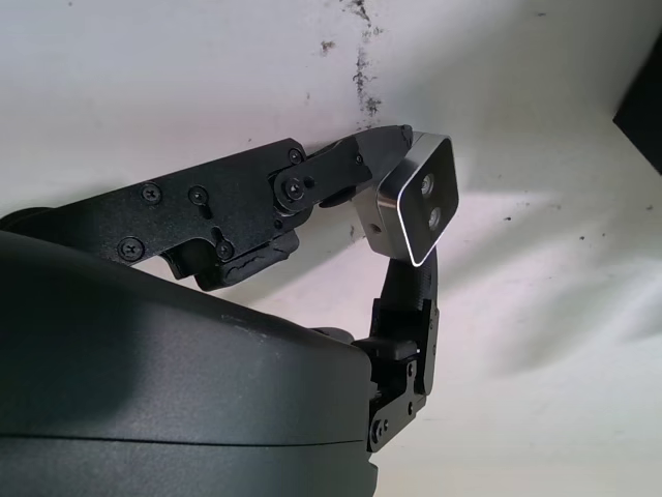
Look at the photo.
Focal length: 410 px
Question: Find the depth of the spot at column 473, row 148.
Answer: About 7.5 inches.

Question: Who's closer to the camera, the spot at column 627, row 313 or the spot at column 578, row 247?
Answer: The spot at column 578, row 247.

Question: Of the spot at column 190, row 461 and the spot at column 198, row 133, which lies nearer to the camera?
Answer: The spot at column 190, row 461.

